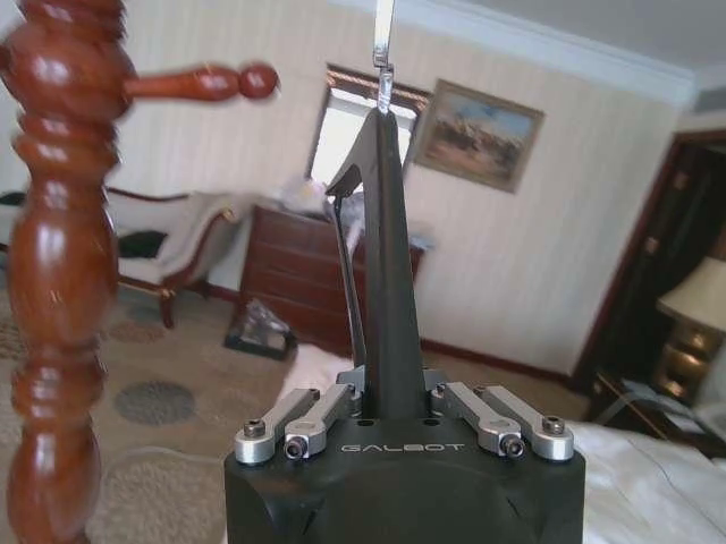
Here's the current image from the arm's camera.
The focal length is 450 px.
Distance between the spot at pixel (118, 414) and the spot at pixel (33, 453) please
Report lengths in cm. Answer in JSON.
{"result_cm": 180.6}
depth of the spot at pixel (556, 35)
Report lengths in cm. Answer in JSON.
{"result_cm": 307.3}
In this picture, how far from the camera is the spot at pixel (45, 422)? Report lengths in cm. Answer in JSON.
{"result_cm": 40.6}
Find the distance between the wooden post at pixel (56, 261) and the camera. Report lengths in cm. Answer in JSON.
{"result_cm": 35.8}
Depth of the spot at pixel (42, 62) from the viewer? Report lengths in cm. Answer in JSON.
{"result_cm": 31.2}
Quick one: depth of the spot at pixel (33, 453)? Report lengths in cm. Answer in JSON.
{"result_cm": 41.8}
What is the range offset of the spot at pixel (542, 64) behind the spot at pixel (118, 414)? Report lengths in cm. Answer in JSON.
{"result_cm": 116.5}
